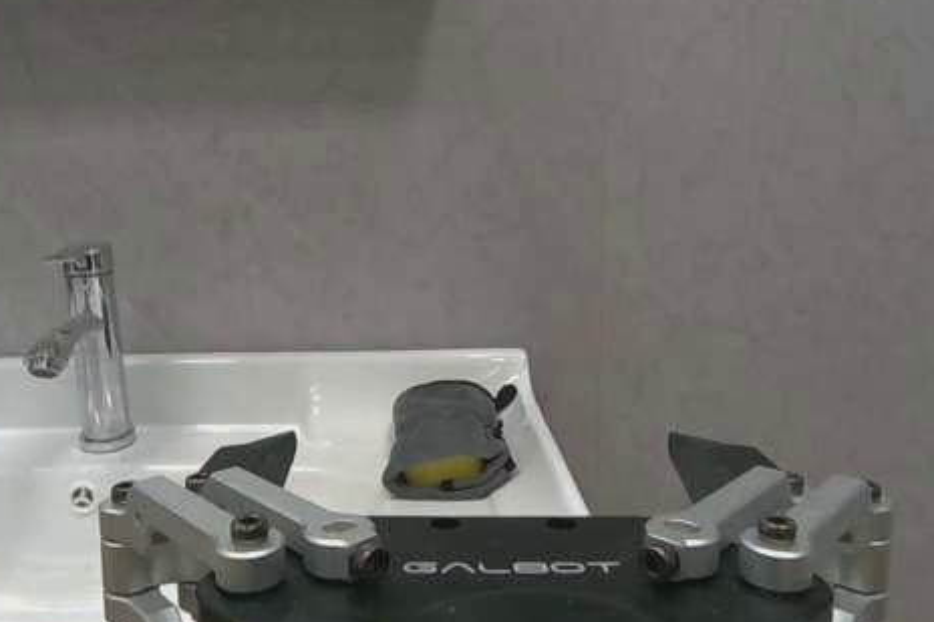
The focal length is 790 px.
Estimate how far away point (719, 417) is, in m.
0.85
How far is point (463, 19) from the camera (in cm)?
76.8
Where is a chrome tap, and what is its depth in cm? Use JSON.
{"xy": [85, 337], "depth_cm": 69.4}
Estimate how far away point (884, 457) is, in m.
0.86
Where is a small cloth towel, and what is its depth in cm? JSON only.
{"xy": [443, 421], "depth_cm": 65.4}
